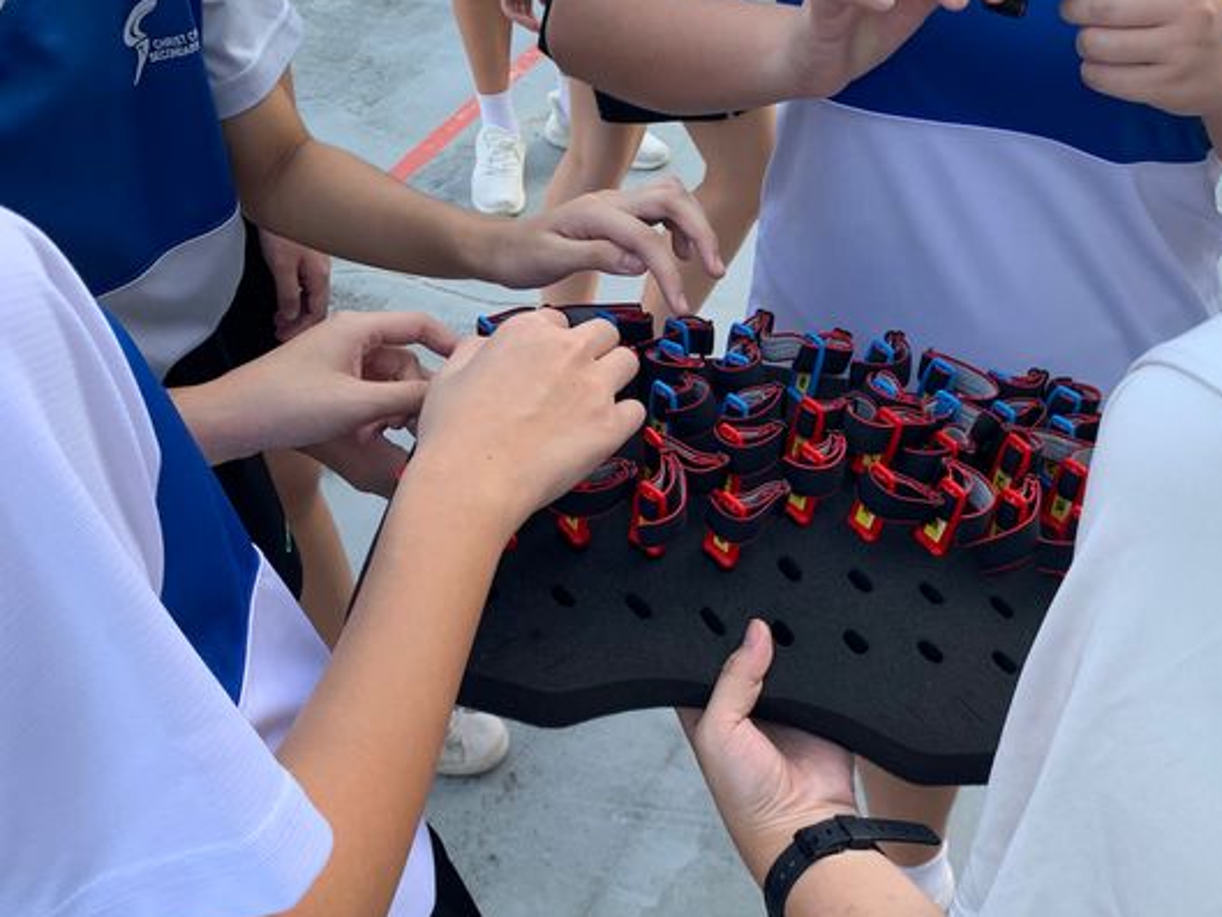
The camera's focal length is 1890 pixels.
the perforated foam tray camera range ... 98 cm.
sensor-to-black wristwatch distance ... 90 cm.
